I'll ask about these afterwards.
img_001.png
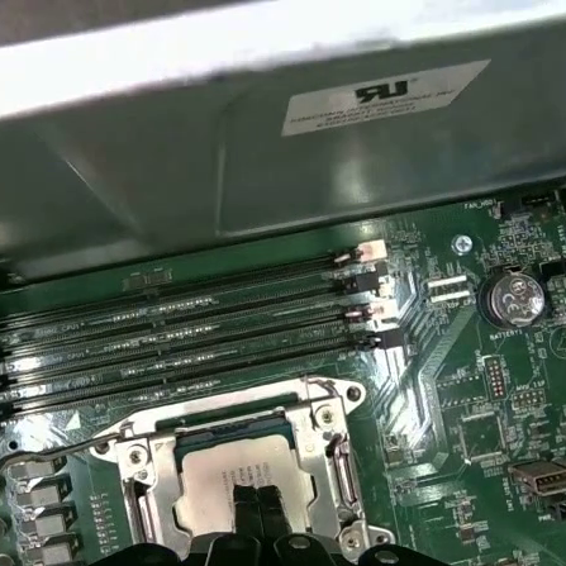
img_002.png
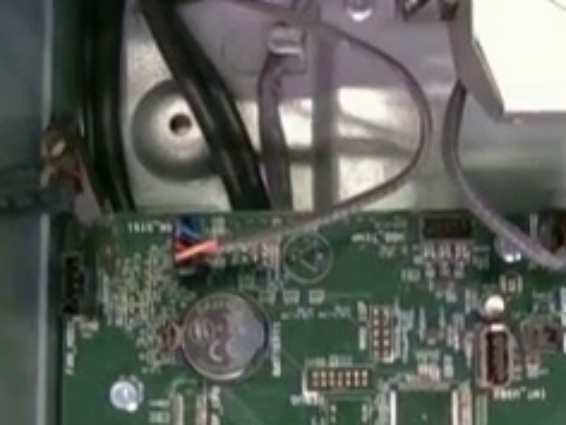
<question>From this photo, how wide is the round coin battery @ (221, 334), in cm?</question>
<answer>Approx. 2.1cm.</answer>
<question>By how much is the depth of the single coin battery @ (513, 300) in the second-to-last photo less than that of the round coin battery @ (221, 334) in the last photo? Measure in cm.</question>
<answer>4.3cm.</answer>
